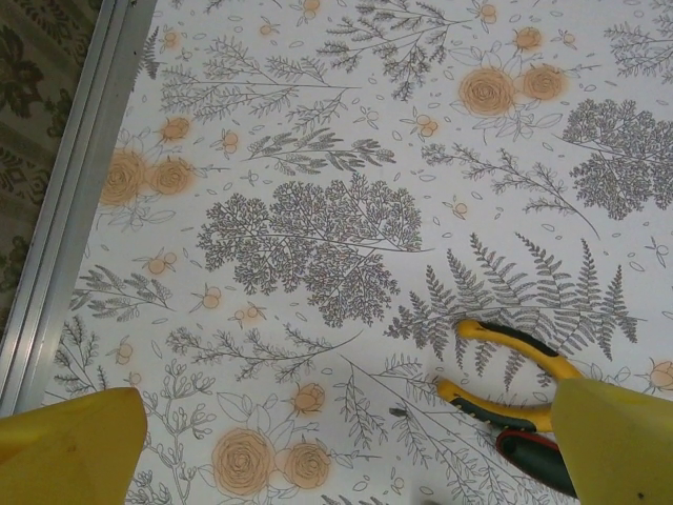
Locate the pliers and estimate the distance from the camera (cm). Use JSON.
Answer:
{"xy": [505, 339], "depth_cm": 24.7}

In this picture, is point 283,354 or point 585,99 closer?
point 283,354

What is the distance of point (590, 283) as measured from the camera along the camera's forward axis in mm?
265

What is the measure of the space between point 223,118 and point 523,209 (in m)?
0.229

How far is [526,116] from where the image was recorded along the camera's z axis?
0.295m

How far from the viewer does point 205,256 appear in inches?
11.34

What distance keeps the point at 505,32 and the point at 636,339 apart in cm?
23.8

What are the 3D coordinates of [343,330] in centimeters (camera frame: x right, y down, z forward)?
(0.2, 5.1, 26.9)

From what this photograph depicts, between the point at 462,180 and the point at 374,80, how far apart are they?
0.335 ft

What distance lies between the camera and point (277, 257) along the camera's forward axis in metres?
0.284

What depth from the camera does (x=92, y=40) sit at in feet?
1.285

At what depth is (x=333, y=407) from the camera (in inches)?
10.20

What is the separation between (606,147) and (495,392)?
0.187 metres

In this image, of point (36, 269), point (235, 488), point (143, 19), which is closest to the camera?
point (235, 488)

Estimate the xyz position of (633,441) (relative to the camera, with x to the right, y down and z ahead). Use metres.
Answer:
(0.050, 0.032, 0.069)

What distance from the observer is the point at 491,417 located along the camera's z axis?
23.8 cm

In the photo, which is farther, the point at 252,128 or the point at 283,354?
the point at 252,128

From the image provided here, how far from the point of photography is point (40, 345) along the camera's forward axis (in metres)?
0.298
